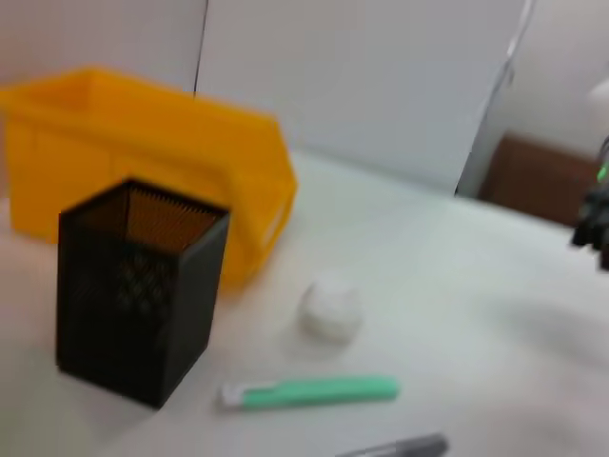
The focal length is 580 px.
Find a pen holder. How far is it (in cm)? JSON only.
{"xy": [138, 287], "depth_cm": 31.2}
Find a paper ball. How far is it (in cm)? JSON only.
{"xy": [332, 308], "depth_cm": 43.8}
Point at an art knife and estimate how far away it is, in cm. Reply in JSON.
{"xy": [309, 390], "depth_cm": 37.4}
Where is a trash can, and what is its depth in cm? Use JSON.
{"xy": [153, 157], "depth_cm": 41.7}
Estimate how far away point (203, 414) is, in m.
0.348
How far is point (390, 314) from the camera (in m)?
0.492
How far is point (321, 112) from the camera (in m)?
0.824
